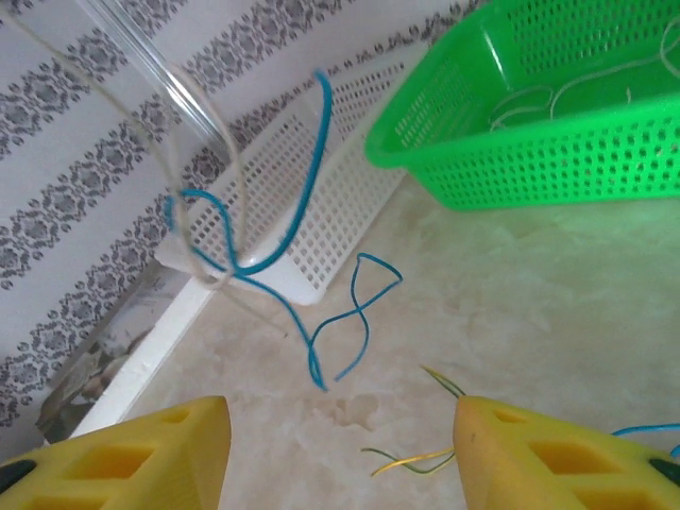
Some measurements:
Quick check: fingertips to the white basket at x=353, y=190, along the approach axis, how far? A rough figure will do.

34 cm.

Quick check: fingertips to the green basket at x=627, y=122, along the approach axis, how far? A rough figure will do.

15 cm.

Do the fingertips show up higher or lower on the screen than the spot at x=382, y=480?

Higher.

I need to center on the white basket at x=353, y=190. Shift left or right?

Right.

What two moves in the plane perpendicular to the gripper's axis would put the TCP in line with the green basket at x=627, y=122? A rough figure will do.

15 cm right and 4 cm up.

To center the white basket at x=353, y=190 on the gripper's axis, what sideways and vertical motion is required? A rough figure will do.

1 cm right and 5 cm down.

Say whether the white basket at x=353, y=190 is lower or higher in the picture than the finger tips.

Higher.

